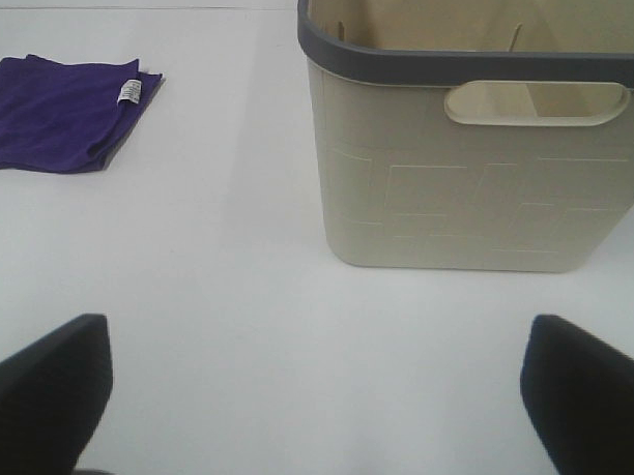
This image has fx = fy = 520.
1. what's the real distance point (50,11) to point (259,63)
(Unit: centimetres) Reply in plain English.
As the crow flies, point (50,11) to point (259,63) is 30.5 cm.
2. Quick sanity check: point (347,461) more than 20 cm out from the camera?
yes
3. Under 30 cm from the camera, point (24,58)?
no
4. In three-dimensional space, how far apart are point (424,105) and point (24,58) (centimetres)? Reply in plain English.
A string stretched from point (424,105) to point (24,58) would measure 54.5 cm.
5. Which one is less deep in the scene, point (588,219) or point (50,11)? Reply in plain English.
Of point (588,219) and point (50,11), the one in front from the camera's view is point (588,219).
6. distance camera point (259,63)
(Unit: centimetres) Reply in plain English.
Point (259,63) sits 61.0 cm from the camera.
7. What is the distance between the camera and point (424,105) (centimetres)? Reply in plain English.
Point (424,105) is at a depth of 27.6 cm.
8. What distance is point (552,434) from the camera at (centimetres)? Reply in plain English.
Point (552,434) appears at a camera distance of 11.2 cm.
